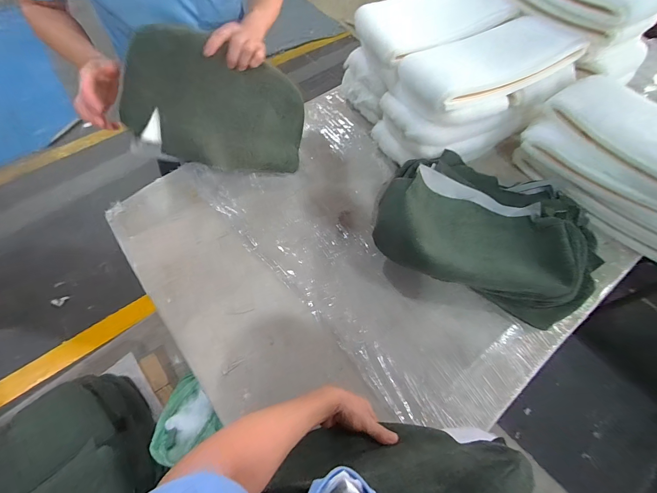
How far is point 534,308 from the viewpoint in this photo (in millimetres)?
705

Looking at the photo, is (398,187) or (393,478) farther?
(398,187)

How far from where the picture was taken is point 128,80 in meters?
0.56

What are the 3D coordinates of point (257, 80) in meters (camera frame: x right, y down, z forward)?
(-0.154, -0.361, 0.704)

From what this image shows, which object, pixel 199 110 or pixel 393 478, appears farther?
pixel 199 110

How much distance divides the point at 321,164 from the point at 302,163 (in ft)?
0.20

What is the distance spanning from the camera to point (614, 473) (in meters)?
1.14

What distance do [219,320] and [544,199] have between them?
84.6 cm

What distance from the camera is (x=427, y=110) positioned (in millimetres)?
771

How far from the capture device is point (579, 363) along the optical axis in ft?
4.30

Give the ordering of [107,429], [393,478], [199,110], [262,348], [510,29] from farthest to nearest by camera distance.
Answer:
[107,429] → [510,29] → [262,348] → [199,110] → [393,478]

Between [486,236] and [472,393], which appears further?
[486,236]

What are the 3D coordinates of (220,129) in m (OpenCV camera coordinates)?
(-0.221, -0.240, 0.666)

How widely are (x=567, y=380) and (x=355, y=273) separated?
1.12 metres

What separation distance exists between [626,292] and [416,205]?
125.8 centimetres

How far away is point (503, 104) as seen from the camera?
2.634 feet

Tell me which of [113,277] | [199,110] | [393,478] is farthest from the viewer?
[113,277]

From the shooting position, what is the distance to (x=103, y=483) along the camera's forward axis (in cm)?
79.3

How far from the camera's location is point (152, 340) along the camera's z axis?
1.45 meters

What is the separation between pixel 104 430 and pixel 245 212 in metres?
0.76

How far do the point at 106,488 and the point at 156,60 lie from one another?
966 millimetres

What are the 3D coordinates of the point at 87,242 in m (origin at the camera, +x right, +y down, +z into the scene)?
(-1.156, -0.021, 1.557)

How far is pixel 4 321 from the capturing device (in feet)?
4.88
